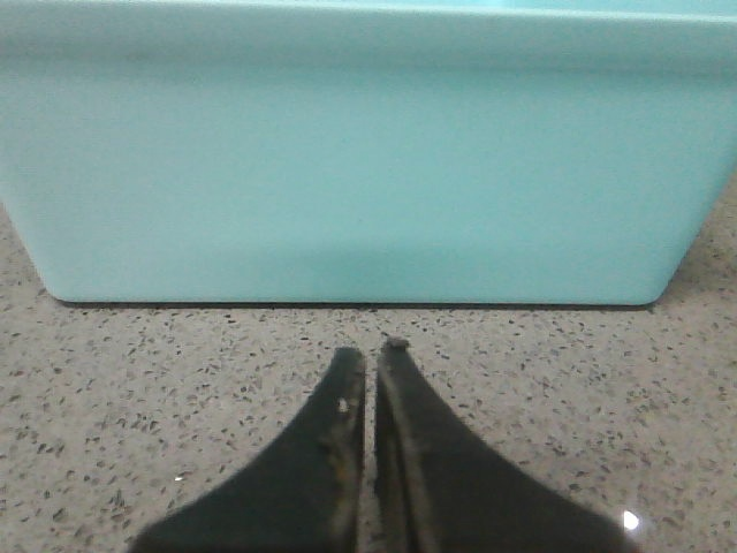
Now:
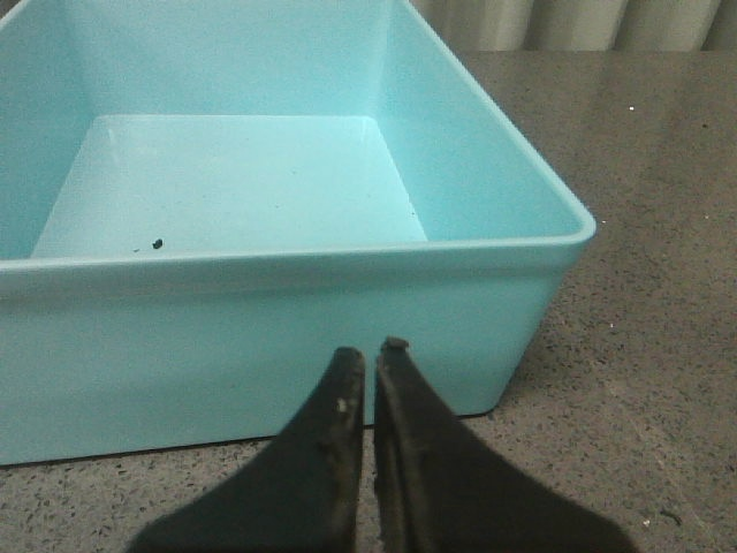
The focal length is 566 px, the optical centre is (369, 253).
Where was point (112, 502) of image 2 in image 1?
[220, 345]
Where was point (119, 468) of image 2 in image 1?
[228, 316]
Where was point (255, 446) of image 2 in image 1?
[374, 311]
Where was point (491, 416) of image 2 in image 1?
[652, 310]
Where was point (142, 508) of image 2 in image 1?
[252, 353]
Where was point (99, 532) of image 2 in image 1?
[206, 370]
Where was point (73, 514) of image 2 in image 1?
[179, 351]
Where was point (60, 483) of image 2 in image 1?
[167, 324]
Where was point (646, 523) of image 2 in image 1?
out of view
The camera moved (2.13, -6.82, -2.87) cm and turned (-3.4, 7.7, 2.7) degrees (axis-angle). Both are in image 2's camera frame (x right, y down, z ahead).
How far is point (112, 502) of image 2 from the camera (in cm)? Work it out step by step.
In image 1: (220, 345)
Lens distortion: small
With the camera's turn undone = (220, 345) rotated by (3.4, -7.7, -2.7) degrees = (141, 323)
Disparity in y = 323 - 502 = -179 px
Pixels from centre = 323 - 253 = 70 px
Depth = (focal length * move down - pixels from centre * move ahead) / disparity = (566 * (-6.82) - 70 * (-2.87)) / (-179) = (-3860.12 - (-200.9)) / (-179) = -3659.22 / (-179) = 20.4 cm
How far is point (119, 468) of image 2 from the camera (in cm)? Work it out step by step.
In image 1: (228, 316)
Lens distortion: small
With the camera's turn undone = (228, 316) rotated by (3.4, -7.7, -2.7) degrees = (147, 293)
Disparity in y = 293 - 468 = -175 px
Pixels from centre = 293 - 253 = 40 px
Depth = (focal length * move down - pixels from centre * move ahead) / disparity = (566 * (-6.82) - 40 * (-2.87)) / (-175) = (-3860.12 - (-114.8)) / (-175) = -3745.32 / (-175) = 21.4 cm
